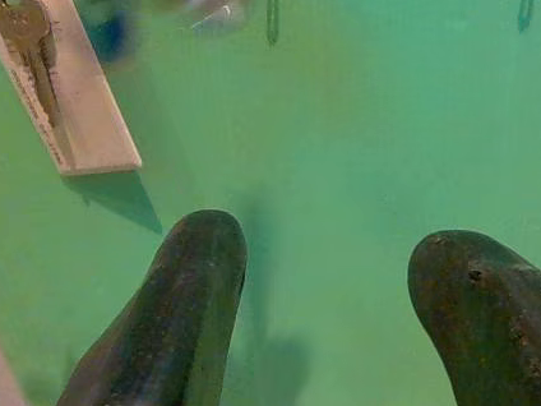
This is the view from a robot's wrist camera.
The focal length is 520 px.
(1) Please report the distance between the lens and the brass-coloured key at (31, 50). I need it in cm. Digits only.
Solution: 21.3
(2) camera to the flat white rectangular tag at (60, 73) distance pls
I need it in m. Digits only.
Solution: 0.217
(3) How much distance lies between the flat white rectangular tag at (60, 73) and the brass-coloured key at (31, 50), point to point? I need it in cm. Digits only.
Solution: 1.4
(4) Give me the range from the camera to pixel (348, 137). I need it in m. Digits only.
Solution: 0.218
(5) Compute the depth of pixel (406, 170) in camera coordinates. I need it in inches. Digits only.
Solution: 8.7
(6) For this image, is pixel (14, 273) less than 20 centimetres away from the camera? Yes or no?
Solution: No.
